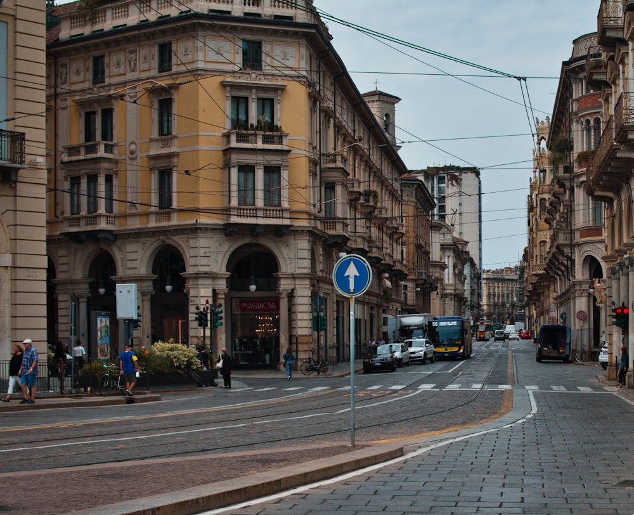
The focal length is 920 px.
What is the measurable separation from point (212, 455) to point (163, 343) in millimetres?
19716

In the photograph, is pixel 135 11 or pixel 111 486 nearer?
pixel 111 486

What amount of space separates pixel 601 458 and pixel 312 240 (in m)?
34.9

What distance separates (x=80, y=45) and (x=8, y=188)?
73.2ft

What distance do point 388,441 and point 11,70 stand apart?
18680mm

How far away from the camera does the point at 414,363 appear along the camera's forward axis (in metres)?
59.2

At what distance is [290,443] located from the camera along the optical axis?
15.5m

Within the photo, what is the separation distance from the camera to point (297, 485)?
34.0 ft

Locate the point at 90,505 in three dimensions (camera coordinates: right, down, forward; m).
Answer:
(-2.16, 2.36, 8.73)

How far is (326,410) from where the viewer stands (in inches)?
900

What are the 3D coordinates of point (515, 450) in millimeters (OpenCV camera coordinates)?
(3046, 2959, 14023)

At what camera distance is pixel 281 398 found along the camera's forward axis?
28078mm

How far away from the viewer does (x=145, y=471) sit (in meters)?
11.2

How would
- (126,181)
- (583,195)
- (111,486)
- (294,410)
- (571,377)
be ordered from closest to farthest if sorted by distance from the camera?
(111,486)
(294,410)
(571,377)
(126,181)
(583,195)

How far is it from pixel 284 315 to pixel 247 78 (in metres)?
12.1

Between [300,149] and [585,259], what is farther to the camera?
[585,259]

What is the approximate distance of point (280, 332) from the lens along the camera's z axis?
4694 cm

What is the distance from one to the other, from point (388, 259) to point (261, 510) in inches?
2445

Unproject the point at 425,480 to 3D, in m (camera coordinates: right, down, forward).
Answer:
(1.28, 2.64, 10.83)

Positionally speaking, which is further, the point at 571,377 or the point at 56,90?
the point at 56,90

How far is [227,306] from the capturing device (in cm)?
4856

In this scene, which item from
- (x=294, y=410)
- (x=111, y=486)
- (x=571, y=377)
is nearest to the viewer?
(x=111, y=486)

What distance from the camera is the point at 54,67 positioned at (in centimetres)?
4944
